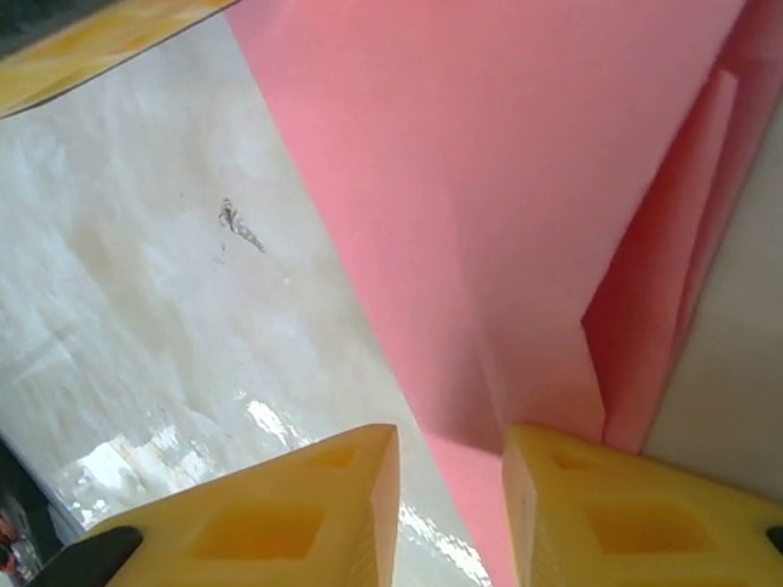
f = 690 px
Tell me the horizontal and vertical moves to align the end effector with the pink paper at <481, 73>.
0.2 cm to the right, 5.2 cm up

